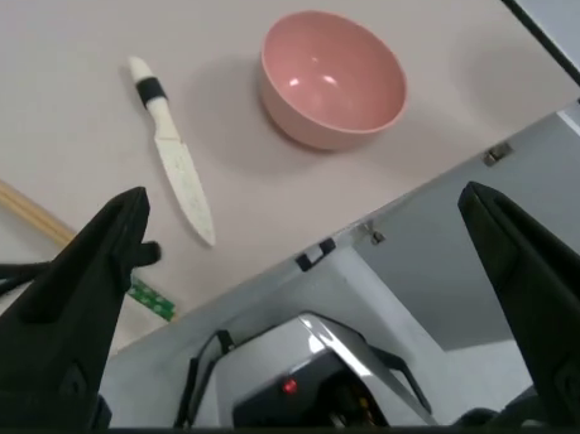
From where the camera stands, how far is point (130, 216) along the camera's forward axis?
112mm

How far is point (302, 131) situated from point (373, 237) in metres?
0.78

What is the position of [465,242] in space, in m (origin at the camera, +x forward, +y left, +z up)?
(0.892, -0.378, -0.056)

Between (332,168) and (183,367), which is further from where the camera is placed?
(183,367)

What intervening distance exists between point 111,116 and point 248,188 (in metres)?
0.14

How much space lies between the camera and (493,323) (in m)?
0.96

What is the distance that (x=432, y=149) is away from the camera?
1.595ft

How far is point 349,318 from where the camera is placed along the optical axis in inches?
47.83

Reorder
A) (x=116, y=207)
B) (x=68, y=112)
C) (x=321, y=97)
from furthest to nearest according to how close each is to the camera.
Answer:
1. (x=321, y=97)
2. (x=68, y=112)
3. (x=116, y=207)

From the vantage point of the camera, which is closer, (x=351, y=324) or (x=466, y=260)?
(x=466, y=260)

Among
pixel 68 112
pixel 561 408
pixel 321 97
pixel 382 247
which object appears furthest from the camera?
pixel 382 247

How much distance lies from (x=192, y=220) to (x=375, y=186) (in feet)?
0.65

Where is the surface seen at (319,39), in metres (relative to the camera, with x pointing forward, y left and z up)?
(0.435, -0.030, 0.186)

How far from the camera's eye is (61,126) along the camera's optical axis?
1.170ft

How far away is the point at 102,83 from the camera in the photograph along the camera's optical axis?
38.8cm

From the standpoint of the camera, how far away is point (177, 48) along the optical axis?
434 mm

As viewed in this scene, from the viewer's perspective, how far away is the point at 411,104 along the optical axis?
508mm

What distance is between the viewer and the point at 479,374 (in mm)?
1263

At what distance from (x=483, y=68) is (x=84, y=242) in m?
0.62

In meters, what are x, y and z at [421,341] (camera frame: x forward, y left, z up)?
(1.243, -0.396, -0.377)

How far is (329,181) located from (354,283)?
88.7 centimetres

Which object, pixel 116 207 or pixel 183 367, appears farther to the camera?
pixel 183 367
